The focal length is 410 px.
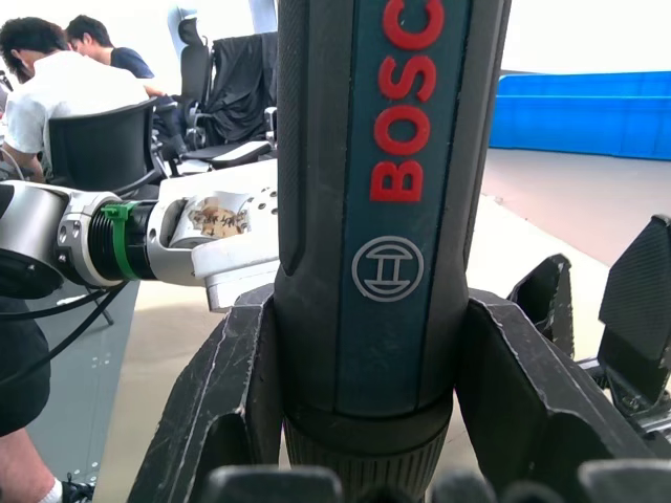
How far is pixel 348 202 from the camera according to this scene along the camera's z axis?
0.062m

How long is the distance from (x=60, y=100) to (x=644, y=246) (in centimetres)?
152.9

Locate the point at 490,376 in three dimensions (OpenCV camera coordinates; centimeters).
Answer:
(2.6, 2.1, 6.9)

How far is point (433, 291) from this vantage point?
0.068m

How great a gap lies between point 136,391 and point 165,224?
4.54 inches

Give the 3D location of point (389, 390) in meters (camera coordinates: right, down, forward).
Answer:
(0.009, 0.025, 0.073)

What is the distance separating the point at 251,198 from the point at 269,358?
21.0 cm

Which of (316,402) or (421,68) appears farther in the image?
(316,402)

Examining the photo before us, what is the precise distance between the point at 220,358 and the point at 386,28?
53 mm

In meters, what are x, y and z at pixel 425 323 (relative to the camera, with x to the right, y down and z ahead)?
(0.015, 0.013, 0.070)

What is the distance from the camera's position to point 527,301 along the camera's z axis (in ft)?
0.403

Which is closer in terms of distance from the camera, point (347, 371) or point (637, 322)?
point (347, 371)

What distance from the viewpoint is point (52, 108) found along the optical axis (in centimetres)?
123.8

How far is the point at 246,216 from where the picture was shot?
10.22 inches

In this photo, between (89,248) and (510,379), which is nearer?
(510,379)

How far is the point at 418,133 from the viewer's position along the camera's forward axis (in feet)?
0.195

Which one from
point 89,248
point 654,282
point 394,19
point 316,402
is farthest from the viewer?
point 89,248

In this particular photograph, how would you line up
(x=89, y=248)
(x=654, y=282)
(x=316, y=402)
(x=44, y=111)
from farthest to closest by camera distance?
1. (x=44, y=111)
2. (x=89, y=248)
3. (x=654, y=282)
4. (x=316, y=402)

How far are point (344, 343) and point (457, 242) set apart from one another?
2.5 cm

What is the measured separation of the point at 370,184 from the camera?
61 millimetres

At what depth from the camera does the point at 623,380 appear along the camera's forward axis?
0.159 metres

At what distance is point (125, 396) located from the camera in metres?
0.272
